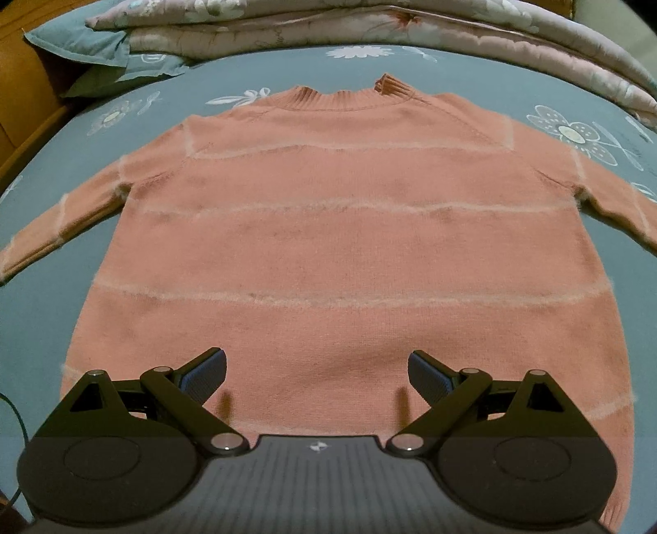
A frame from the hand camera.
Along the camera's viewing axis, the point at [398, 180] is 0.25 meters out.
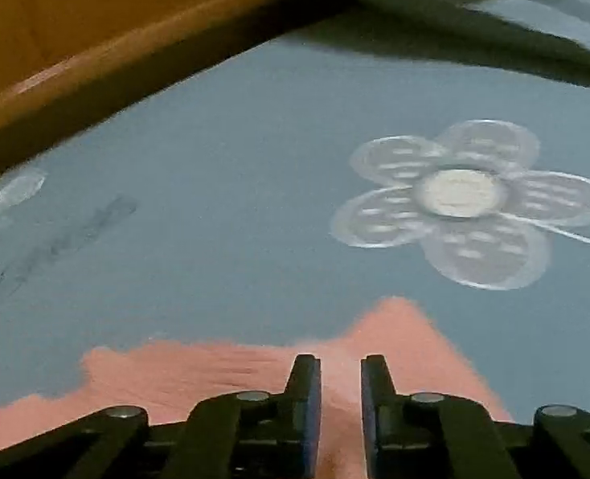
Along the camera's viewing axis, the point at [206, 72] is 0.57 meters out.
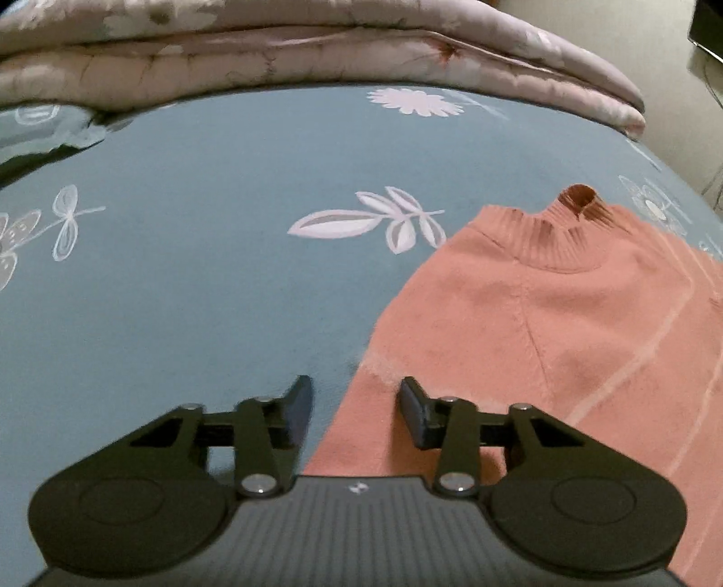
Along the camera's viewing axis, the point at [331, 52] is 0.41 meters out.
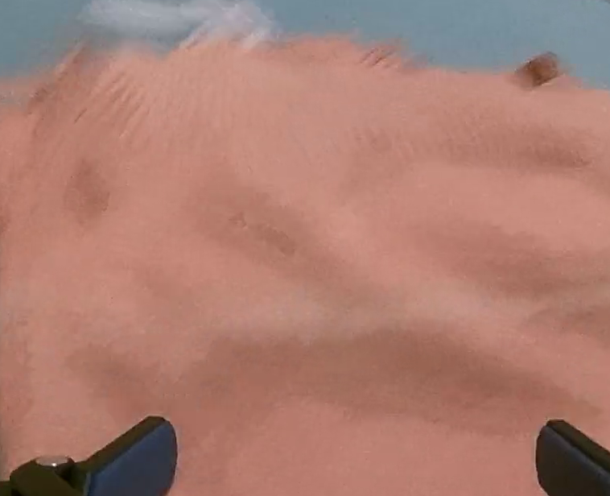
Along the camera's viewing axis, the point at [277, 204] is 0.20 meters out.
